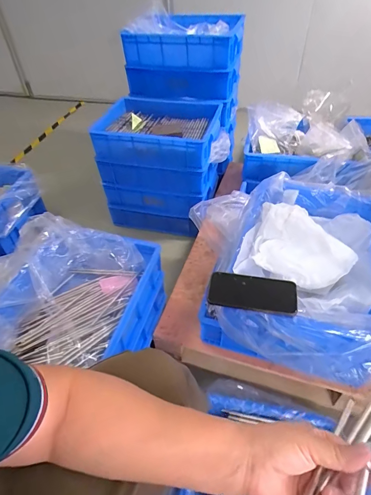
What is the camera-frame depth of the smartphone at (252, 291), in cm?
59.6
